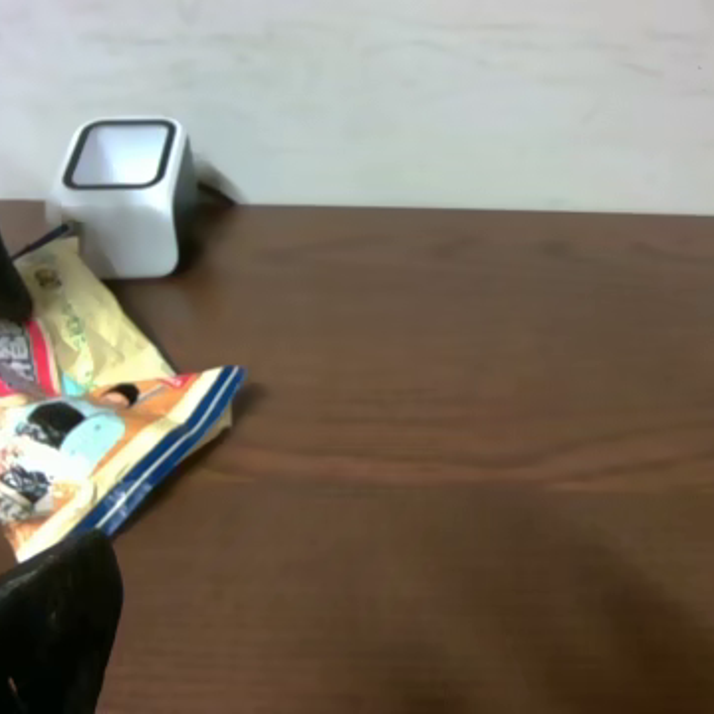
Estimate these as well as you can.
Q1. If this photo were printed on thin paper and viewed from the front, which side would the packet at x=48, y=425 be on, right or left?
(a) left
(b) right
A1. (a)

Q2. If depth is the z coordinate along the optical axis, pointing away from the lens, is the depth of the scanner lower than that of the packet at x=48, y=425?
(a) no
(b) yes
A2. (a)

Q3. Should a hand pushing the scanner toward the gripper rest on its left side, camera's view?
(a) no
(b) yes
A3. (b)

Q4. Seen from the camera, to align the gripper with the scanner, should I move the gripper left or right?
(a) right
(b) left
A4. (b)

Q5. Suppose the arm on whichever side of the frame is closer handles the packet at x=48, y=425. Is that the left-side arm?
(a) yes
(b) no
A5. (a)

